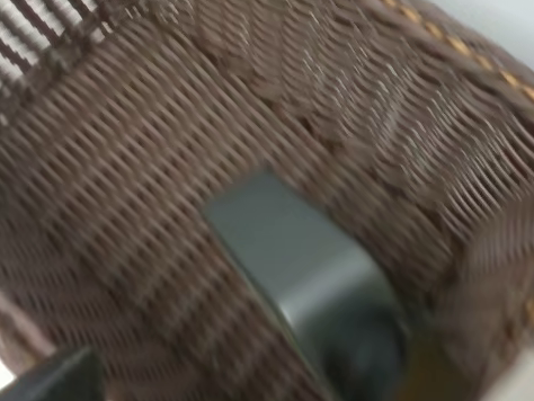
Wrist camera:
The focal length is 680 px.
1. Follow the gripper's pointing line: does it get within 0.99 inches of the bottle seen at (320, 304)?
no
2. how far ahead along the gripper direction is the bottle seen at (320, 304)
9.0 centimetres
